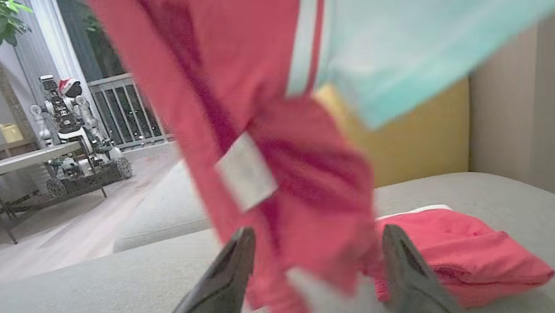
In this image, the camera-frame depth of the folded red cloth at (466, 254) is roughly 25.9 cm.
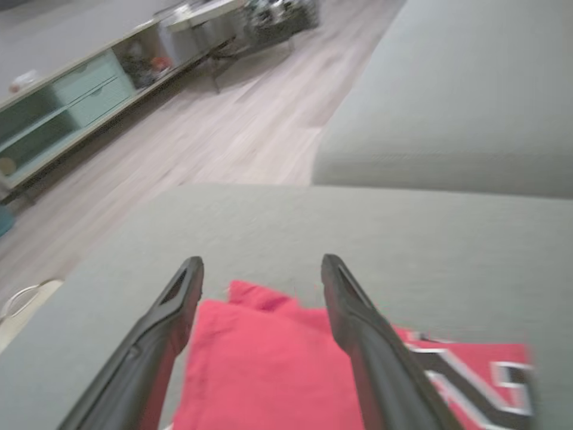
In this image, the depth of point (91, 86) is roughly 176.8 cm.
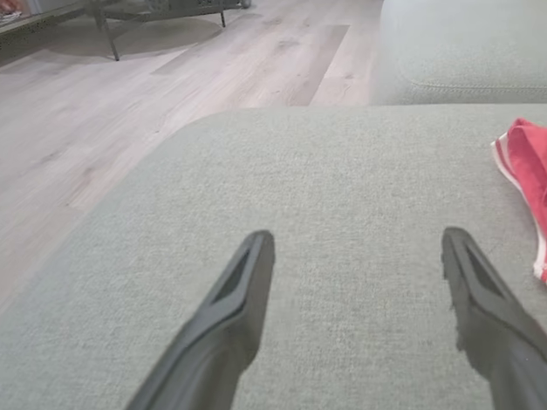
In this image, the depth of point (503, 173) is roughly 30.6 cm.
